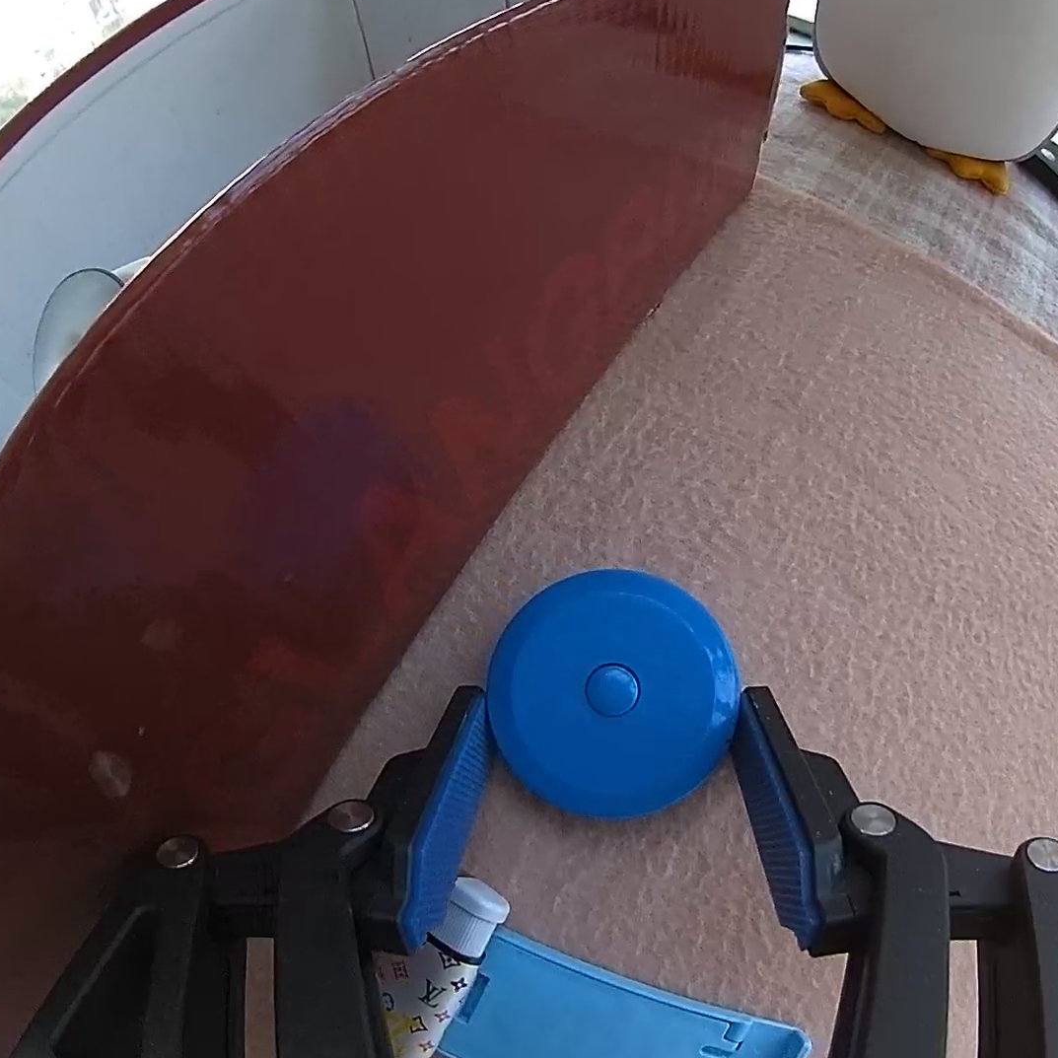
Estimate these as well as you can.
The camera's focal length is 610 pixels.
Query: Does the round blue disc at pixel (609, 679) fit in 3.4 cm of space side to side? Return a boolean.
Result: false
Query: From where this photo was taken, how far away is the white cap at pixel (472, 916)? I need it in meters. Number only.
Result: 0.100
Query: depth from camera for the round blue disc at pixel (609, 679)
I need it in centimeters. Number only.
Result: 11.0
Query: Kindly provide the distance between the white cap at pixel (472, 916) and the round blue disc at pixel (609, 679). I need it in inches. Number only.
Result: 2.2
